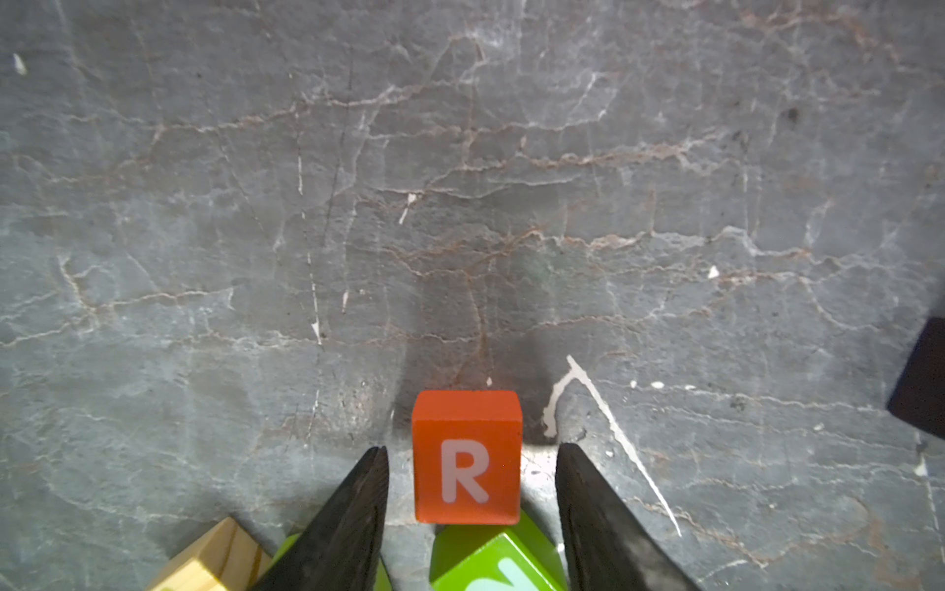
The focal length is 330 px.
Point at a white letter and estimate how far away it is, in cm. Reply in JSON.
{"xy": [454, 446], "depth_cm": 8.4}
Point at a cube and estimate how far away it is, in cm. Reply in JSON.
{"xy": [224, 561], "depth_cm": 10.0}
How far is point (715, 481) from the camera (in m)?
0.105
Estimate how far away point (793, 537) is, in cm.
10.8
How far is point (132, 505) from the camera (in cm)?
10.9
